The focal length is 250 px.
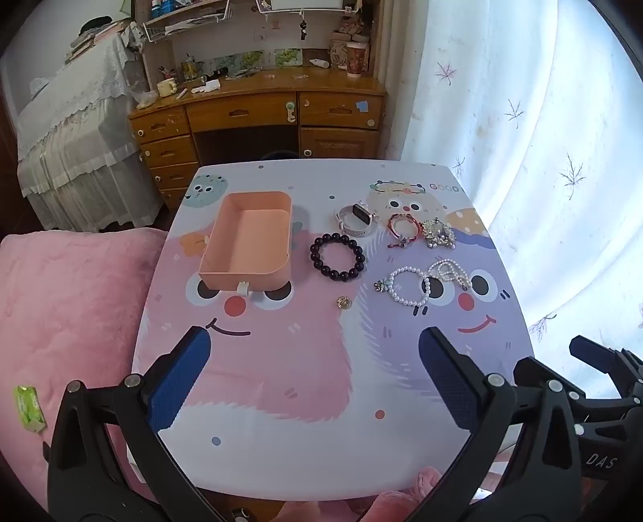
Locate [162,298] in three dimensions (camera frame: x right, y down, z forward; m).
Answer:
(-0.257, 0.079, 0.353)

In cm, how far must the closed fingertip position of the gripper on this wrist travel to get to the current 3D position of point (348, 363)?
21.2

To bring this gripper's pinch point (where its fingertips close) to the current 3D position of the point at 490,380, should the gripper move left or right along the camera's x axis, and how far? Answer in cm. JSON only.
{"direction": "right", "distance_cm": 6.0}

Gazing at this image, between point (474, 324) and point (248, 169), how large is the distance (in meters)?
0.572

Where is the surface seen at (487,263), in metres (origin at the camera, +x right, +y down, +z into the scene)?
(0.334, 0.023, 0.397)

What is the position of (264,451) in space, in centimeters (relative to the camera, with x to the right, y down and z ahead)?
(-6.4, 25.0, 22.9)

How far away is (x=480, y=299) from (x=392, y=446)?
10.98 inches

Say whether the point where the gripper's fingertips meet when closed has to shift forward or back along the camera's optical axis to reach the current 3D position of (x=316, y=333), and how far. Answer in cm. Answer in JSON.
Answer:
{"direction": "forward", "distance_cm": 19.9}

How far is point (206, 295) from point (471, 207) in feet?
1.905

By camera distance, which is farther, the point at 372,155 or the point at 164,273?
the point at 372,155

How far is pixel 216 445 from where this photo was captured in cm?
22.7

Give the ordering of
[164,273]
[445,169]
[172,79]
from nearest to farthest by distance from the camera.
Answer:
[164,273], [445,169], [172,79]

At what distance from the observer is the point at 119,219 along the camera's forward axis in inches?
48.21

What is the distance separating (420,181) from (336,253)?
0.304 meters

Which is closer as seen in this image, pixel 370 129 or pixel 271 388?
pixel 271 388

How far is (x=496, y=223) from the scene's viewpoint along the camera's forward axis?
1.345 feet

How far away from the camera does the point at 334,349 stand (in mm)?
315

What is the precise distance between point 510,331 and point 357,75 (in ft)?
3.685

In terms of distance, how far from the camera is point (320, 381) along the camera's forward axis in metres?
0.289

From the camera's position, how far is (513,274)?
369mm

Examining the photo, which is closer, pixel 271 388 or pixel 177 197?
pixel 271 388

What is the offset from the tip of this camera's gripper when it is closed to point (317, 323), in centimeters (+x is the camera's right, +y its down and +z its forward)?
(0.3, 6.6, 20.7)

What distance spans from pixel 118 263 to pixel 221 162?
91.7 cm

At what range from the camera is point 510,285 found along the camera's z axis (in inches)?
14.37

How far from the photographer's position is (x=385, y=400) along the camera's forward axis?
271 mm

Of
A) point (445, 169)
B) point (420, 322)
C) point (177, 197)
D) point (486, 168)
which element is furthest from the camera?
point (177, 197)

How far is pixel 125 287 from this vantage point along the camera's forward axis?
51.8 centimetres
